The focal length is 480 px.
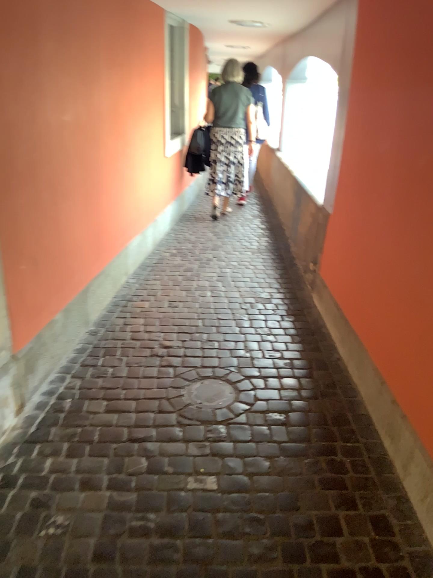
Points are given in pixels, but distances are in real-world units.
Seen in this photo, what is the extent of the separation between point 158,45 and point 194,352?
292cm

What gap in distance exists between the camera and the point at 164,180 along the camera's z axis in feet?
15.9

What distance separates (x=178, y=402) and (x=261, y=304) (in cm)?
121

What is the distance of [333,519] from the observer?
5.65ft

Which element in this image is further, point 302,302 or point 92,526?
point 302,302

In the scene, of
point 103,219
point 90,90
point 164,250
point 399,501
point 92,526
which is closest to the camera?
point 92,526

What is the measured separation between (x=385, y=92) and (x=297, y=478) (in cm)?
170

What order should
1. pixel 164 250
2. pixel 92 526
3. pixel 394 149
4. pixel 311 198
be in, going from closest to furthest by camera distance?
pixel 92 526 < pixel 394 149 < pixel 311 198 < pixel 164 250

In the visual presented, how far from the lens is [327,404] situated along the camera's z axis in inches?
91.6

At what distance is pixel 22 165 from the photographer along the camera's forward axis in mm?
2082

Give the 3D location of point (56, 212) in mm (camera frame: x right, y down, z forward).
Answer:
(-824, -364, 2473)

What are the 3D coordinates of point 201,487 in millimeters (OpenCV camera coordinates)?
(-57, 787, 1836)

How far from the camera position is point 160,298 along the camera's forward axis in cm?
339

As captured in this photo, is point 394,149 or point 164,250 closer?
point 394,149

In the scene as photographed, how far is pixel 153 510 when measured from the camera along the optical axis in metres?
1.74

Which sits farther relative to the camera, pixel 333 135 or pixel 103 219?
pixel 103 219

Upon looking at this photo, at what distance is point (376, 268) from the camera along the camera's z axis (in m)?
2.20

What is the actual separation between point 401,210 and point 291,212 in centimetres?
250

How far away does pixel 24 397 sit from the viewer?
223 cm

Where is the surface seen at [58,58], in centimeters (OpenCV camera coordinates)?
(-77, -109, 234)

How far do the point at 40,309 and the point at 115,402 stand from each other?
0.58 meters

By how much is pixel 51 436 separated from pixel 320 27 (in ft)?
10.6

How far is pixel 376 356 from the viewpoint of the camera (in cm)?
215
